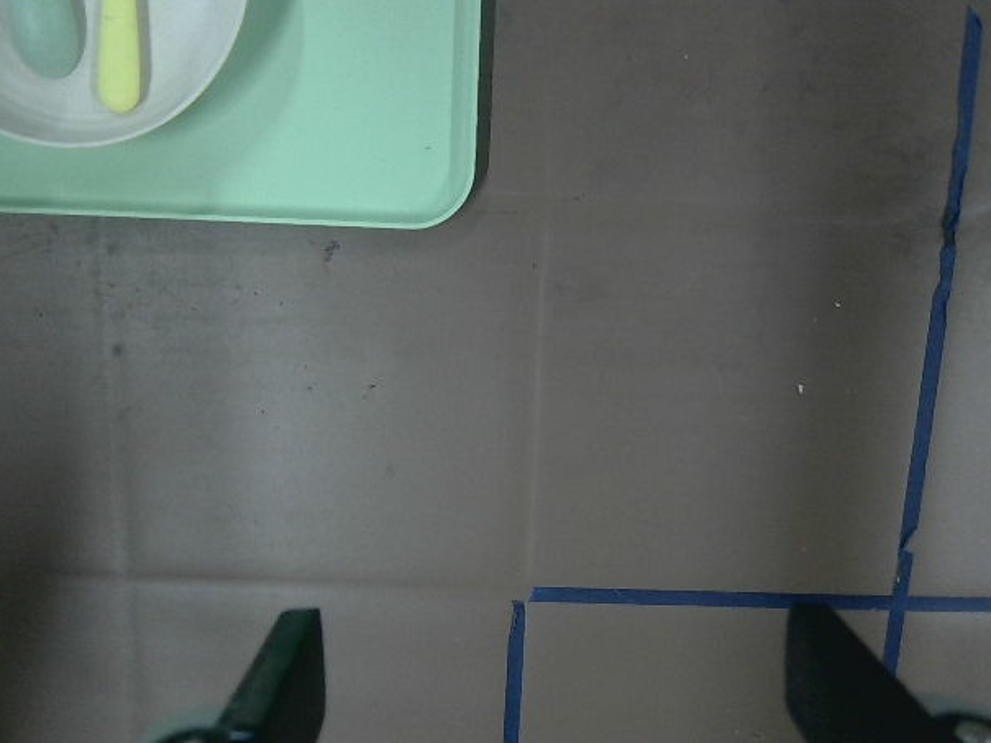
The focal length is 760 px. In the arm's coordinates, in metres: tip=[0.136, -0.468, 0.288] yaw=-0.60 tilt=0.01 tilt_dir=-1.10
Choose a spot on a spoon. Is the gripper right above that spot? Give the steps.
Spoon: pixel (48, 22)
Going straight down, the gripper lands at: (513, 395)
Error right in the picture ≈ -0.248 m
Error up in the picture ≈ 0.212 m
Picture right, in the arm's axes = (cos(yaw), sin(yaw)) = (cos(-0.60), sin(-0.60)) = (0.825, -0.565)
Picture up, in the arm's axes = (-sin(yaw), cos(yaw)) = (0.565, 0.825)
Move = error right · picture right + error up · picture up = -0.248 · (0.825, -0.565) + 0.212 · (0.565, 0.825) = (-0.085, 0.315) m
New position = tip + move = (0.136, -0.468) + (-0.085, 0.315) = (0.051, -0.153) m
Distance to move = √((-0.085)² + 0.315²) = 0.326 m
Lined up (within 0.02 m)? 0.326 ≥ 0.02, so no
